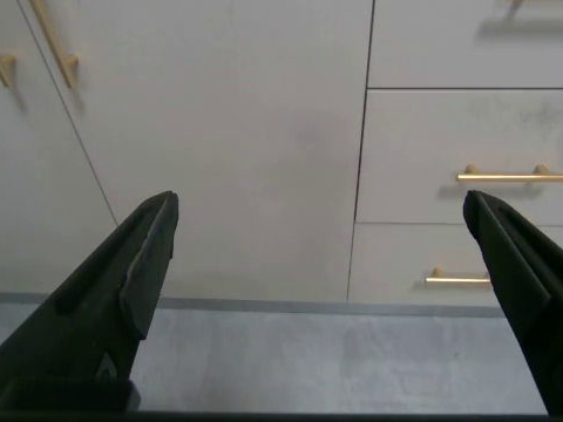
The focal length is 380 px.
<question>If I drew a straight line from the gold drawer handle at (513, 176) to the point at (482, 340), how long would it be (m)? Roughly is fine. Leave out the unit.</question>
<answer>0.40</answer>
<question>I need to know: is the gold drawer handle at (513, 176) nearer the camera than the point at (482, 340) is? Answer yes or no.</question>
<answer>yes</answer>
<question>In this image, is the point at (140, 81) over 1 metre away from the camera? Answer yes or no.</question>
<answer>no</answer>
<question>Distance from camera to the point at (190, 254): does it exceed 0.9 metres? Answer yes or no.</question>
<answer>no</answer>
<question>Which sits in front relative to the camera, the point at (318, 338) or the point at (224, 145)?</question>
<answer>point at (224, 145)</answer>
